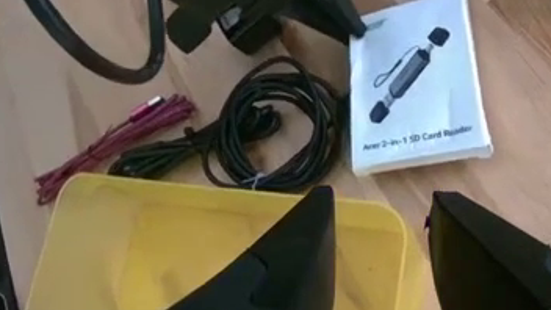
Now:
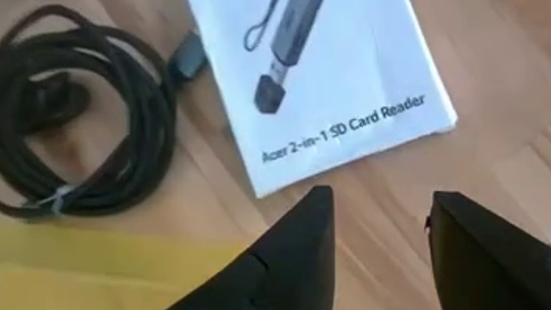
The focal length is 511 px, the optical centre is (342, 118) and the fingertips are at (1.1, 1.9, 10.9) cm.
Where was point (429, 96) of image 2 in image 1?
[475, 127]
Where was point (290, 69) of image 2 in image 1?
[396, 100]
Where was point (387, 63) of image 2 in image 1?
[454, 104]
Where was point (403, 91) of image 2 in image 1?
[459, 122]
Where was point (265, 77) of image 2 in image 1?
[380, 102]
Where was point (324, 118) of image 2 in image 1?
[408, 129]
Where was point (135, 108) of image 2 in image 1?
[319, 124]
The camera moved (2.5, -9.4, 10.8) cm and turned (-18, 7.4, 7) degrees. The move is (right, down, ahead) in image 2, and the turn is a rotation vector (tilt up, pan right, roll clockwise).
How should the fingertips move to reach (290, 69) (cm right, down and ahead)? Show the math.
Match in image 1: (396, 100)
Lens distortion: small
With the camera's turn undone = (396, 100) rotated by (18, -7.4, -7) degrees = (318, -70)
Shift in y = -70 − 69 = -139 px
Pixels from centre = -70 − 118 = -188 px
Depth = (focal length × move down − pixels from centre × move ahead) ÷ shift = (511 × (-9.4) − (-188) × 10.8) ÷ (-139) = (-4803.4 − (-2030.4)) ÷ (-139) = -2773 ÷ (-139) = 19.9 cm
Right of the camera = (x − centre x) × depth ÷ focal length = (290 − 342) × 19.9 ÷ 511 = -2.0 cm
Down from the camera = (y − centre y) × depth ÷ focal length = (69 − 118) × 19.9 ÷ 511 = -1.9 cm
From the fingertips = (right, down, depth) − fingertips = (-2.0, -1.9, 19.9) − (1.1, 1.9, 10.9) = (-3.1, -3.8, 9.0) cm
Is that point where the fingertips would close? no
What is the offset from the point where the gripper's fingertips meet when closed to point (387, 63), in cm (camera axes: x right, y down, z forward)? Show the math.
Match in image 1: (454, 104)
Lens distortion: small
With the camera's turn undone = (454, 104) rotated by (18, -7.4, -7) degrees = (378, -72)
Shift in y = -72 − 63 = -135 px
Pixels from centre = -72 − 118 = -190 px
Depth = (focal length × move down − pixels from centre × move ahead) ÷ shift = (511 × (-9.4) − (-190) × 10.8) ÷ (-135) = (-4803.4 − (-2052)) ÷ (-135) = -2751.4 ÷ (-135) = 20.4 cm
Right of the camera = (x − centre x) × depth ÷ focal length = (387 − 342) × 20.4 ÷ 511 = 1.8 cm
Down from the camera = (y − centre y) × depth ÷ focal length = (63 − 118) × 20.4 ÷ 511 = -2.2 cm
From the fingertips = (right, down, depth) − fingertips = (1.8, -2.2, 20.4) − (1.1, 1.9, 10.9) = (0.7, -4.1, 9.5) cm
Is that point where the fingertips would close? no
